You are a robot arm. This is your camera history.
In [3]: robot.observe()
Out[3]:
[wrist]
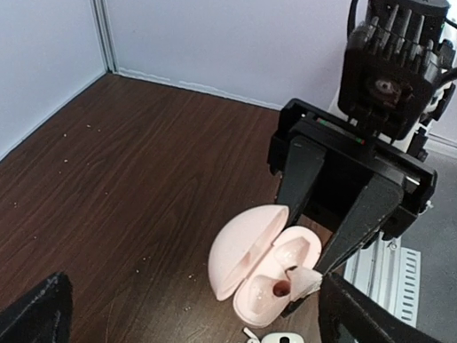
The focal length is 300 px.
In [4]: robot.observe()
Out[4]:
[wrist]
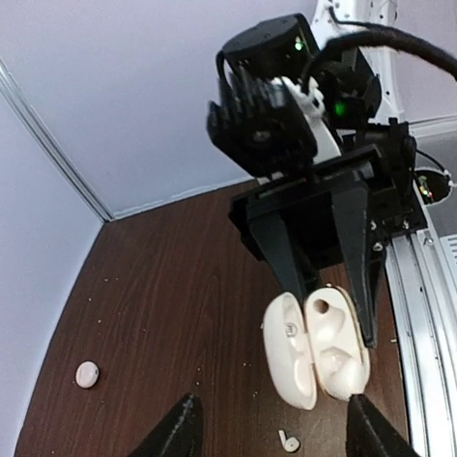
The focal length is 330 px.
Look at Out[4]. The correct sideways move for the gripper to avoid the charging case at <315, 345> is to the left.
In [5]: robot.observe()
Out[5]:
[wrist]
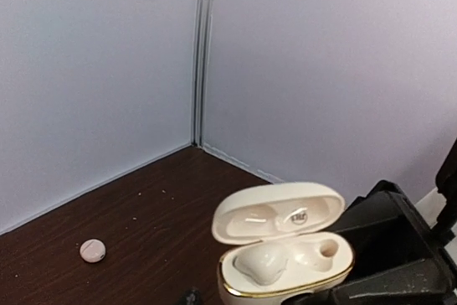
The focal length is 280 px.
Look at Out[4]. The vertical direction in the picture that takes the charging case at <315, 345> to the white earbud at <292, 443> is down.
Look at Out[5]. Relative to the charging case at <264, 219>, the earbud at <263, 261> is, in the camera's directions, 0.1cm to the left, 1.0cm down and 1.7cm back.
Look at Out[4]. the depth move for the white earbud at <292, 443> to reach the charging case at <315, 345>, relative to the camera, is closer
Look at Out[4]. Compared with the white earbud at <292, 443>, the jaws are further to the left in the image.
